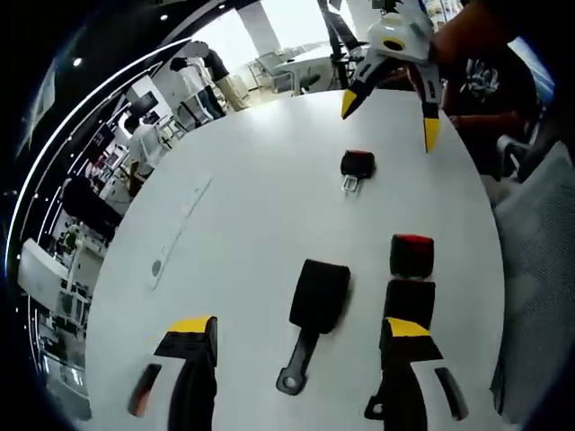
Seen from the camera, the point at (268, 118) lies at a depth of 22.0 inches.
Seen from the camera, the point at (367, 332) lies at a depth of 7.0 inches.
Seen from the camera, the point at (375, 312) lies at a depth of 7.3 inches.
